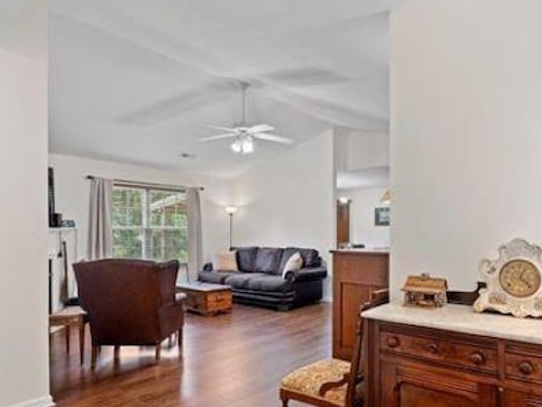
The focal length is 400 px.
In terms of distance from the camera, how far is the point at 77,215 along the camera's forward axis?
695cm

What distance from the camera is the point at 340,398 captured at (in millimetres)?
2124

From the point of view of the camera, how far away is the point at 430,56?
2.24m

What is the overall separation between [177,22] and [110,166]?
15.4 ft

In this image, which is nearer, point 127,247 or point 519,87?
point 519,87

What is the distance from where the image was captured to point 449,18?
218 centimetres

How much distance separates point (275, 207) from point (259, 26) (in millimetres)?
5350

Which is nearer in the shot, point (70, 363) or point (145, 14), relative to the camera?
point (145, 14)

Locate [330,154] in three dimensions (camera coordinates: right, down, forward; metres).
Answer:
(1.09, -0.87, 7.22)

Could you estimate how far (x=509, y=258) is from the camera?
1669mm

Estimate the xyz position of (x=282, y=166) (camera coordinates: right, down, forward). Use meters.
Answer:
(0.26, -0.71, 8.08)

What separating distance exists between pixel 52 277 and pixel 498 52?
20.6 feet

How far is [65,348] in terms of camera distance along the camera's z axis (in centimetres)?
450

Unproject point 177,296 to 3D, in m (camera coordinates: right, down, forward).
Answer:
(-1.02, 1.05, 4.57)

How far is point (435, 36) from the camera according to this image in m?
2.23

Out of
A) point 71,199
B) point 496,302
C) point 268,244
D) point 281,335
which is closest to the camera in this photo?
point 496,302

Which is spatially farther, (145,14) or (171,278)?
(171,278)

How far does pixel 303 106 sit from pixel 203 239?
399 cm

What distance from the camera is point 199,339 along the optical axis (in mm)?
4799

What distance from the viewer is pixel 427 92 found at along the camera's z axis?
2236mm

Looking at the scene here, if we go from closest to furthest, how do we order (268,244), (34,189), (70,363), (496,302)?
1. (496,302)
2. (34,189)
3. (70,363)
4. (268,244)

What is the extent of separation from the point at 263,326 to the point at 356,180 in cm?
418

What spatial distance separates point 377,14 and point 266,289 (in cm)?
486
